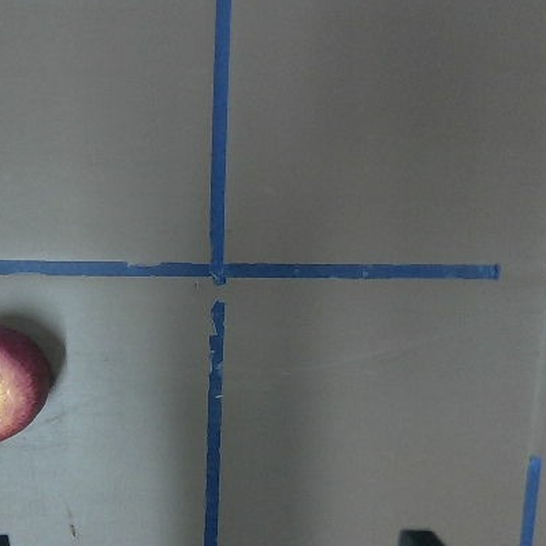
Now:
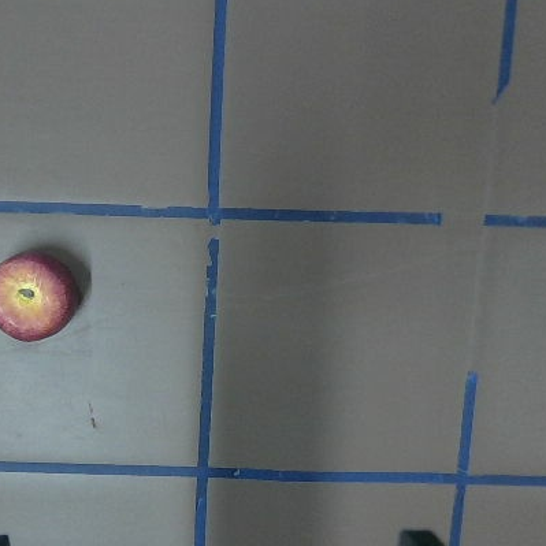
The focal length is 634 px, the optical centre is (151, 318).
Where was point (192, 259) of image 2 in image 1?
[191, 327]
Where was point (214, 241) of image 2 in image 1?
[218, 305]
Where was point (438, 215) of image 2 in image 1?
[495, 268]
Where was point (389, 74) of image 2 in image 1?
[434, 95]
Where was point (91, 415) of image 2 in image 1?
[69, 520]
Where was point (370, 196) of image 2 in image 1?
[411, 246]
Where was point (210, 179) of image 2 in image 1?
[212, 229]
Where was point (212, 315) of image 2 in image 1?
[218, 395]
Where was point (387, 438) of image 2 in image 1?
hidden
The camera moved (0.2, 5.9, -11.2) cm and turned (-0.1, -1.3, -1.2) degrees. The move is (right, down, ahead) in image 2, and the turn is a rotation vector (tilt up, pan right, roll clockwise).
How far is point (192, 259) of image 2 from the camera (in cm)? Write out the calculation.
In image 1: (191, 327)
Lens distortion: small
Corrected for the turn = (191, 327) rotated by (0.1, 1.3, 1.2) degrees = (205, 327)
Parallax in y = 327 - 259 = 68 px
Pixels from centre = 327 - 318 = 9 px
Depth = (focal length * move down - pixels from centre * move ahead) / parallax = (634 * 5.9 - 9 * (-11.2)) / 68 = (3740.6 - (-100.8)) / 68 = 3841.4 / 68 = 56.5 cm
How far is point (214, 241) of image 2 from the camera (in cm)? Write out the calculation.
In image 1: (218, 305)
Lens distortion: small
Corrected for the turn = (218, 305) rotated by (0.1, 1.3, 1.2) degrees = (233, 305)
Parallax in y = 305 - 241 = 64 px
Pixels from centre = 305 - 318 = -13 px
Depth = (focal length * move down - pixels from centre * move ahead) / parallax = (634 * 5.9 - (-13) * (-11.2)) / 64 = (3740.6 - 145.6) / 64 = 3595 / 64 = 56.2 cm
